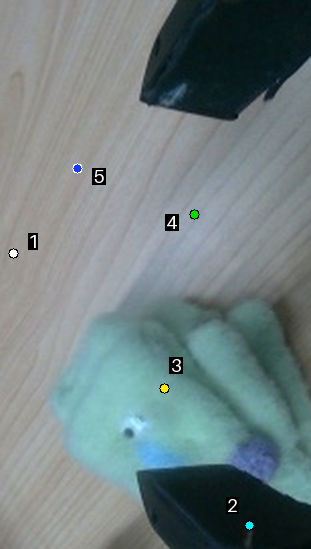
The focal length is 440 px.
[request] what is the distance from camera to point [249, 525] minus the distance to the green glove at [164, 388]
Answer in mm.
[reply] -75 mm
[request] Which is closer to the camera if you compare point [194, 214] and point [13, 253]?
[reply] point [194, 214]
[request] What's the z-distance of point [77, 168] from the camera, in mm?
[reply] 216 mm
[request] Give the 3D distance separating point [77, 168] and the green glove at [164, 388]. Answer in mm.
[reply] 121 mm
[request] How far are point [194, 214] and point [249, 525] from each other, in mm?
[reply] 135 mm
